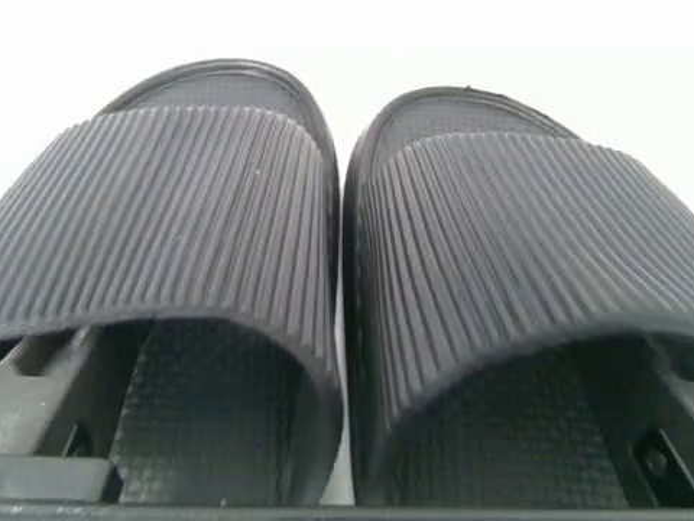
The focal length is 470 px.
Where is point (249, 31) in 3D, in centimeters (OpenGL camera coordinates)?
(-4.7, 11.1, -22.6)

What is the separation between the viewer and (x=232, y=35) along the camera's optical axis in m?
0.226

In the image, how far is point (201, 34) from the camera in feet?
0.740

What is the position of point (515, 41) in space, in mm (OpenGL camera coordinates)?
(79, 103, -227)

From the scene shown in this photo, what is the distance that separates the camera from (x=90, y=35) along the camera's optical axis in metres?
0.224

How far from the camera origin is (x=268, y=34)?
22.6cm

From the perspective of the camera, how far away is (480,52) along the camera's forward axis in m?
0.227

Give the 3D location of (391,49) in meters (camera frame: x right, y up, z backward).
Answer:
(0.021, 0.100, -0.227)

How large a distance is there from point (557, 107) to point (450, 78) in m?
0.049

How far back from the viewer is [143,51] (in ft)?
0.724

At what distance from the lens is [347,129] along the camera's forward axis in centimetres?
20.5

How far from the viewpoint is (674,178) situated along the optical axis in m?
0.201

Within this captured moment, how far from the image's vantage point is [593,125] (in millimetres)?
212

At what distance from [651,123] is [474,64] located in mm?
81
